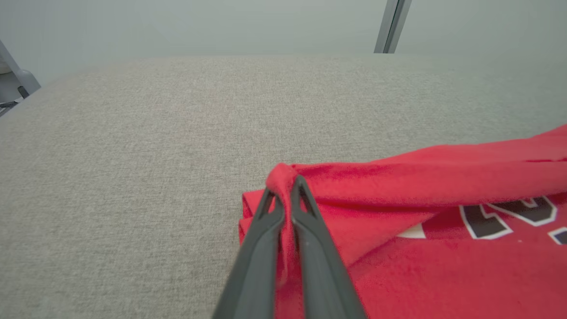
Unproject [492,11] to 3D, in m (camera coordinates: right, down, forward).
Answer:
(0.565, -0.401, 0.593)

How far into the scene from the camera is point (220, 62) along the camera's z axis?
33.5cm

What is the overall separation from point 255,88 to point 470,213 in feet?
0.748

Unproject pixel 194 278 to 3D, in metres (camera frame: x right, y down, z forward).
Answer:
(-0.048, 0.064, 0.127)

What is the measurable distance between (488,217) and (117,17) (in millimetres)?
774

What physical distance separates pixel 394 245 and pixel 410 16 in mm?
693

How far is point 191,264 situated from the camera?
13.2cm

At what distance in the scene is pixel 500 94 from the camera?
259 mm

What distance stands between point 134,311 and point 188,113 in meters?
0.168

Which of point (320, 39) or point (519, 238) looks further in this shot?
point (320, 39)

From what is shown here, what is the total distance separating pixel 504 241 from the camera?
0.136 metres

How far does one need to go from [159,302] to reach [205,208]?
56 millimetres

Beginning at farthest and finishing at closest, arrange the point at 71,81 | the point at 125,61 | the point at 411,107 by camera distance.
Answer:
the point at 125,61, the point at 71,81, the point at 411,107

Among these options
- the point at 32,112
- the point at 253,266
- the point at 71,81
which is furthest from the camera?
the point at 71,81

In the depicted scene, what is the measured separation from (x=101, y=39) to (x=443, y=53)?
0.924 meters

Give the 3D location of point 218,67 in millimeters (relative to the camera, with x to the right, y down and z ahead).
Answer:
(-85, -122, 320)

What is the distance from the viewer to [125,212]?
0.155 m

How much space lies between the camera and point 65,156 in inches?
7.72

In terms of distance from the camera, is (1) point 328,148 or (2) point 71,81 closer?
(1) point 328,148

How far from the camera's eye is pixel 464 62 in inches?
12.89

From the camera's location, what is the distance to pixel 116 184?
172 mm

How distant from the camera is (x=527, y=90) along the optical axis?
27.3cm
